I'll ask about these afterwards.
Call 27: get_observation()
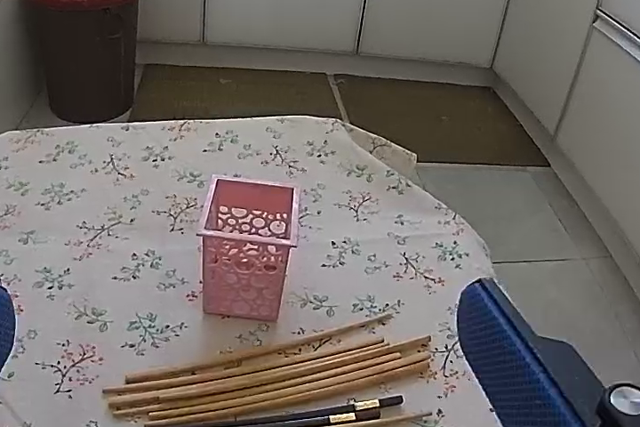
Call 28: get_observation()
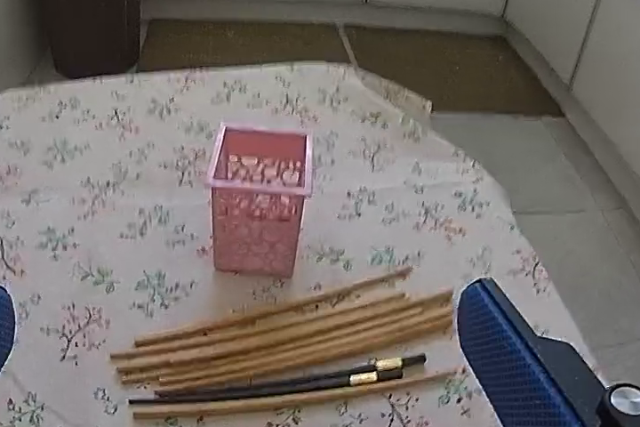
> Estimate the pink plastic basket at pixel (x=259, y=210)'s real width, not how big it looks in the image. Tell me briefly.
Something like 2.7 inches.
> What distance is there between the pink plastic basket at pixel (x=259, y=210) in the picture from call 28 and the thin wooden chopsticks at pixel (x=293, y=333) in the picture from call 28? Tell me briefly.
I get 3.9 inches.
